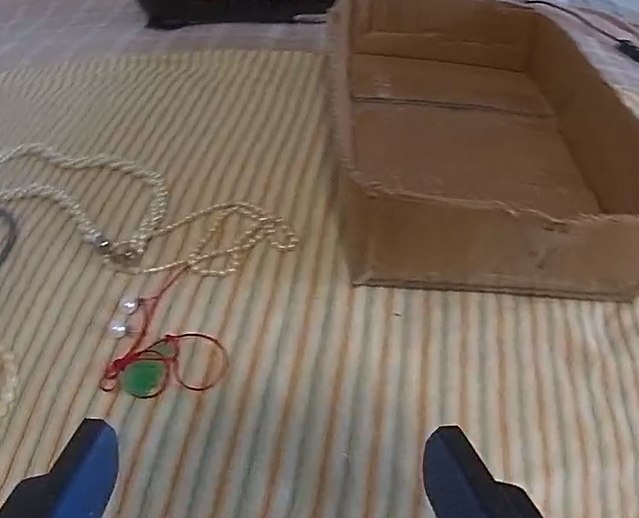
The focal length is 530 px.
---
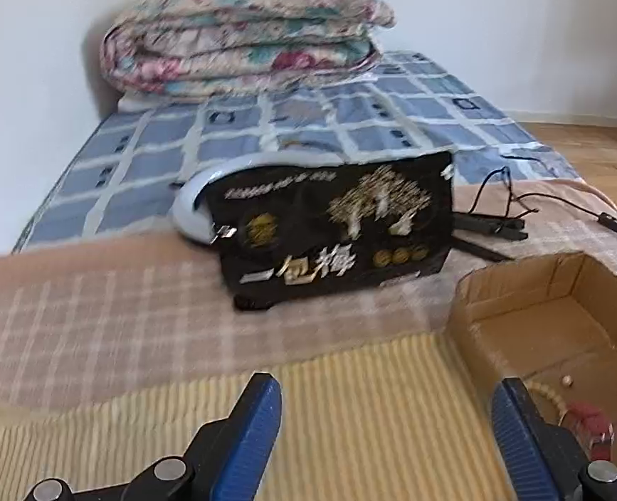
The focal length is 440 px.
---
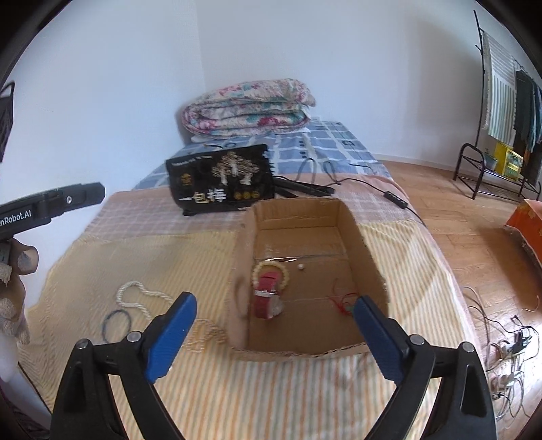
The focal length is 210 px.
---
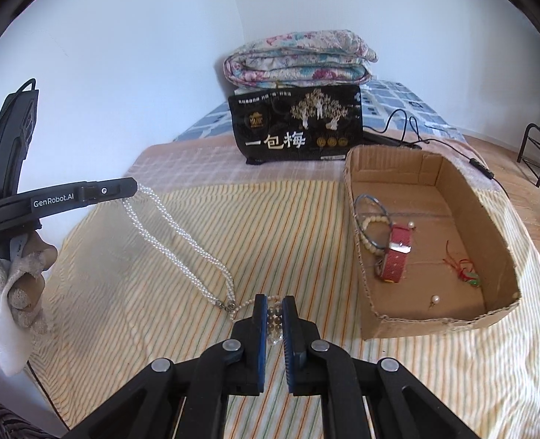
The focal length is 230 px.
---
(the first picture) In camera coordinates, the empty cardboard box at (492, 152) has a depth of 12.9 inches.
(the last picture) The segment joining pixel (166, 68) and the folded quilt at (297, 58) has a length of 23.5 inches.
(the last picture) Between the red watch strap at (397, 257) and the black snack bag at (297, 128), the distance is 11.7 inches.
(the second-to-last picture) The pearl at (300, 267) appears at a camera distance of 12.7 inches.
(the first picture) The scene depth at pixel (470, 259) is 9.1 inches.
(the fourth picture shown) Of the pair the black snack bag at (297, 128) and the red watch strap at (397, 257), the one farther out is the black snack bag.
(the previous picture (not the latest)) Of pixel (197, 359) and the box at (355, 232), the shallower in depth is pixel (197, 359).
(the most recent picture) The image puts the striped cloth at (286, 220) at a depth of 12.2 inches.
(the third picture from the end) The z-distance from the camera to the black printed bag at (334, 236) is 16.5 inches.
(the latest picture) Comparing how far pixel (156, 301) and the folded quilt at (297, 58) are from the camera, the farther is the folded quilt at (297, 58).
